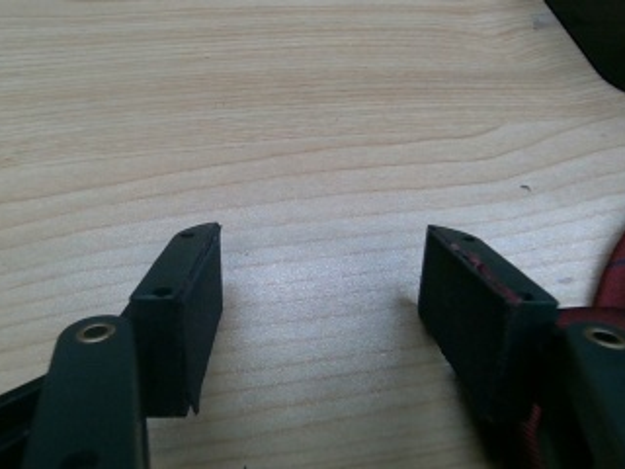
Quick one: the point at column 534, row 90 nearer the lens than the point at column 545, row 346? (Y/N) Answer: N.
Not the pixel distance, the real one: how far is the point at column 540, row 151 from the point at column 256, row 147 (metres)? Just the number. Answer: 0.091
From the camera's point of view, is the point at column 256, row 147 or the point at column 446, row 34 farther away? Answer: point at column 446, row 34
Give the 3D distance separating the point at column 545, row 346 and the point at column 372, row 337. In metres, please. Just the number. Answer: 0.044
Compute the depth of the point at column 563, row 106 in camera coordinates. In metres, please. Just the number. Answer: 0.153
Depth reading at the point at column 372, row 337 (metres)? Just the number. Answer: 0.108
